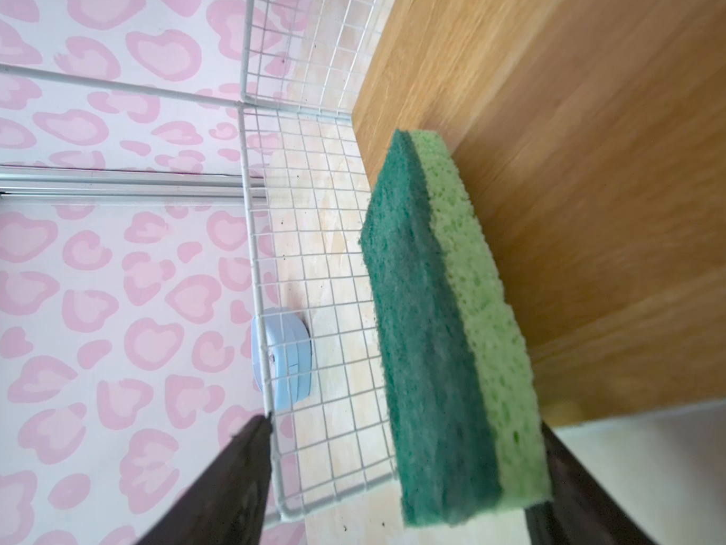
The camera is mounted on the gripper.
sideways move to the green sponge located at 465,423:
1.6 centimetres right
